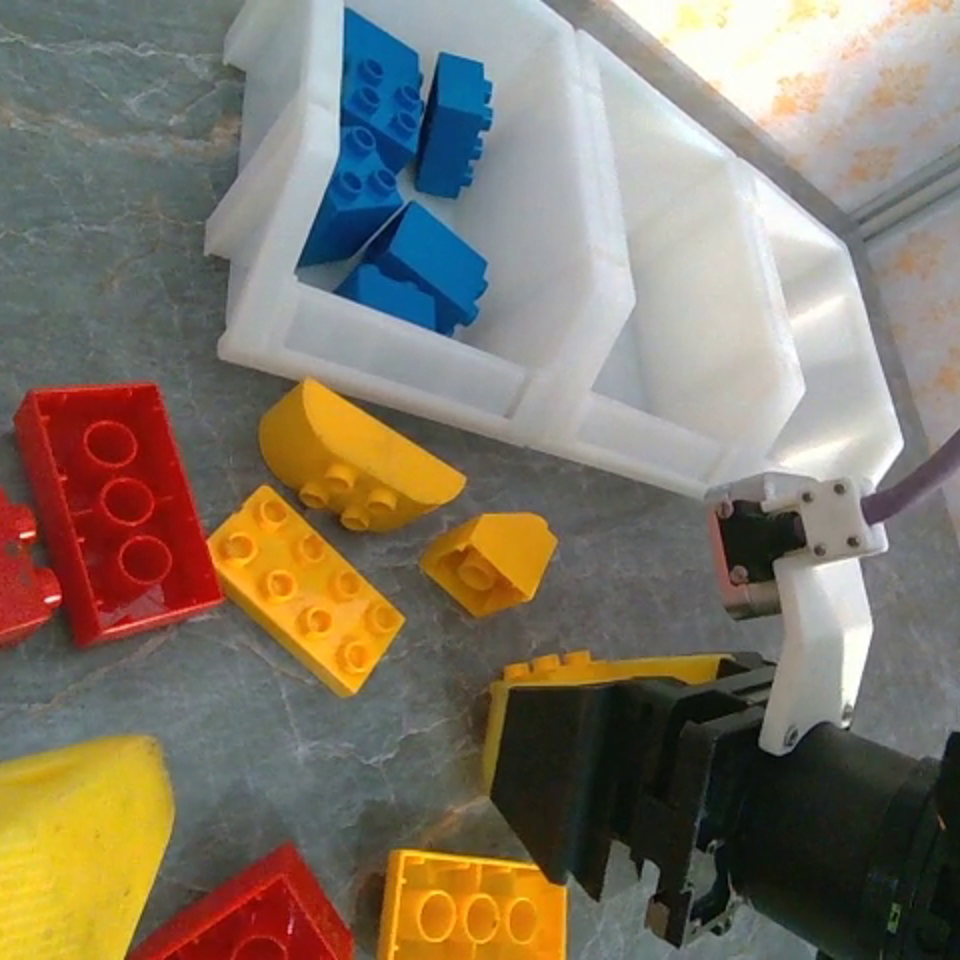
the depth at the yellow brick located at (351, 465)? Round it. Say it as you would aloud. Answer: twenty-four centimetres
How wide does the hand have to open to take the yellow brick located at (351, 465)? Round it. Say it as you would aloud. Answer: three centimetres
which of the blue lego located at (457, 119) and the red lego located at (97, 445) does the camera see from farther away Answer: the blue lego
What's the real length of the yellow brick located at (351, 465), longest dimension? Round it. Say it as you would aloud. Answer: six centimetres
